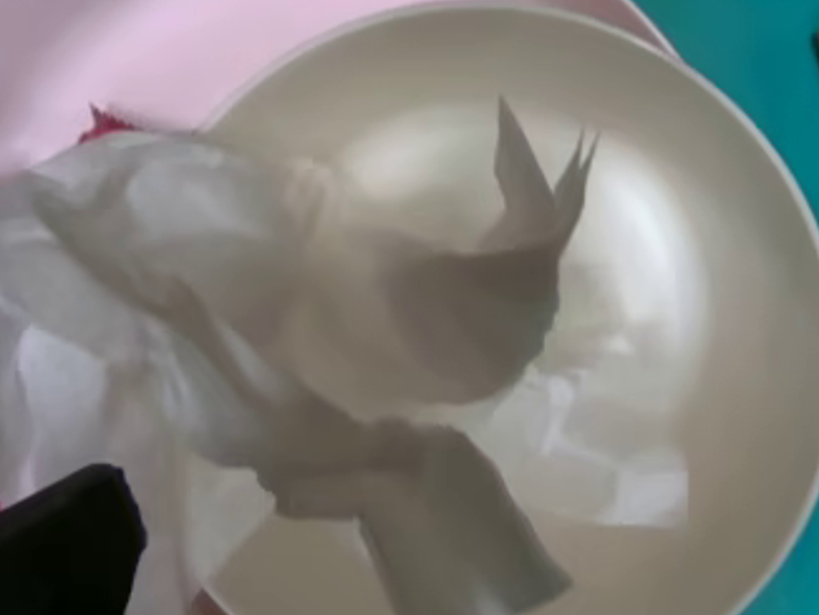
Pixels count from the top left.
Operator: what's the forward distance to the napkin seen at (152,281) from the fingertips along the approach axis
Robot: 4.4 cm
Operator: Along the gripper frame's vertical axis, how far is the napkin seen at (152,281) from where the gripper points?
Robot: up: 0.5 cm
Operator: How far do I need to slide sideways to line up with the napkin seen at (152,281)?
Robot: left: 5.9 cm
